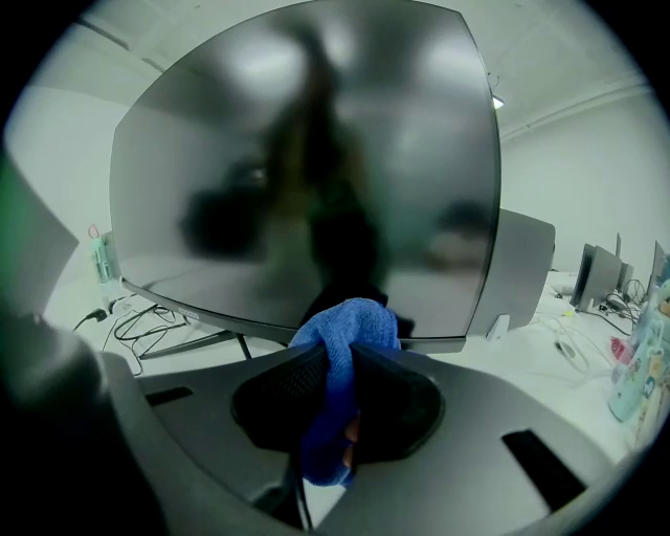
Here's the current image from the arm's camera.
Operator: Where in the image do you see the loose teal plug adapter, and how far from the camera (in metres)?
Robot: not in this picture
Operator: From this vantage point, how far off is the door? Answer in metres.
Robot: can't see any door
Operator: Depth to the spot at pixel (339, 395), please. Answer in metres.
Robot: 0.088
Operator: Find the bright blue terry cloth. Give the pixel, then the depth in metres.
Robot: (351, 325), 0.099 m
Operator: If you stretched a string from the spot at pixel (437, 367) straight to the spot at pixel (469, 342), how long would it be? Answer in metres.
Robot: 0.258
